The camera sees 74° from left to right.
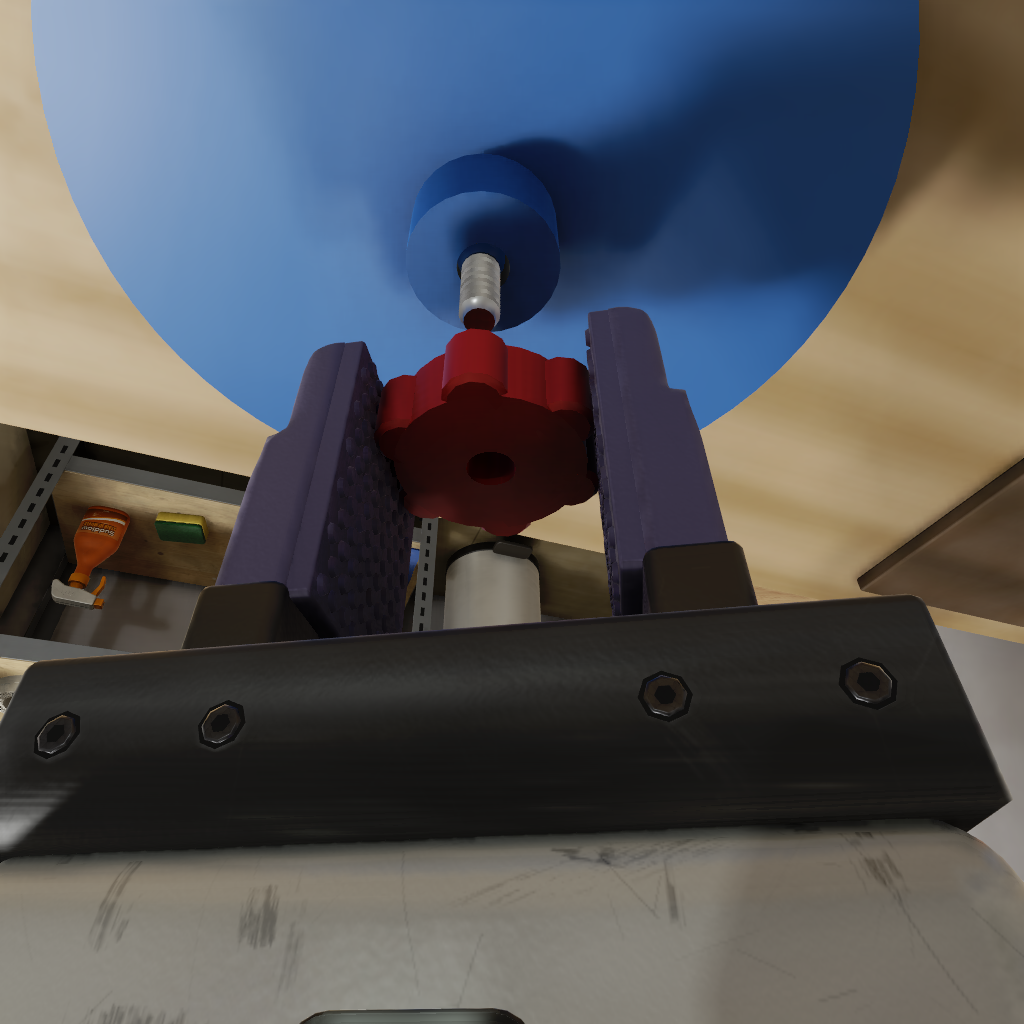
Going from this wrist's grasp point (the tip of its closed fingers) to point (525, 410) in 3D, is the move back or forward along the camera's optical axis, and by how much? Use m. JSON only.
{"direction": "back", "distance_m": 0.021}

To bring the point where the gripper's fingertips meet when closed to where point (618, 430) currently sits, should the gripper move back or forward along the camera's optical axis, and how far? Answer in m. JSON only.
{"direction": "back", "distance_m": 0.035}

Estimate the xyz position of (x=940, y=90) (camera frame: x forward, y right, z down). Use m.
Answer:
(0.179, 0.113, -0.111)

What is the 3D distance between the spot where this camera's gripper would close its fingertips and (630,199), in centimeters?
5.8

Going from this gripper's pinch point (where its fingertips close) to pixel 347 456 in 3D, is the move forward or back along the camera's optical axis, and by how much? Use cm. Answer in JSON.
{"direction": "back", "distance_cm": 2.7}

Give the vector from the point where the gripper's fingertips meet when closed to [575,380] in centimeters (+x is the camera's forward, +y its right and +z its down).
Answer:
(-1.8, 1.4, -0.2)

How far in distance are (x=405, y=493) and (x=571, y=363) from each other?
0.125ft

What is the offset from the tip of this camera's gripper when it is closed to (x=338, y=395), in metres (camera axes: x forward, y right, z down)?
(-0.021, -0.024, 0.002)

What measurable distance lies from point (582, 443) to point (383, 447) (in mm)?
34

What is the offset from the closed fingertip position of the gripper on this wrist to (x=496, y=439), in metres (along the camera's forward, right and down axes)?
(-0.016, 0.001, 0.008)

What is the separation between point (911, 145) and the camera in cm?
19.0

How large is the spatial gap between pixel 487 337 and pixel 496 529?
0.04m

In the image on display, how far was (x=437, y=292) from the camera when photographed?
0.475 ft

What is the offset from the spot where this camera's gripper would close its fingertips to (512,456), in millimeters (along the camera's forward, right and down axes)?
(-13, 4, 11)

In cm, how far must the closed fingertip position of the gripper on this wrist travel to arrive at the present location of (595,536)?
20.8

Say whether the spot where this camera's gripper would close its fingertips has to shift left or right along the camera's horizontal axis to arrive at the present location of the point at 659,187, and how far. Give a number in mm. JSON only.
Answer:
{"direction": "right", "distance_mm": 35}

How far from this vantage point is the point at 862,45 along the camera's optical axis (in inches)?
4.88

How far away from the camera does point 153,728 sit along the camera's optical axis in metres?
0.07

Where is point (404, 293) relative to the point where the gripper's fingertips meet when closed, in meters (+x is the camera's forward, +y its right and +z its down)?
(0.033, -0.022, -0.032)

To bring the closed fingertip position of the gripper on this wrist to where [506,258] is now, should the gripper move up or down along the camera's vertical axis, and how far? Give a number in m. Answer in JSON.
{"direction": "up", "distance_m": 0.035}
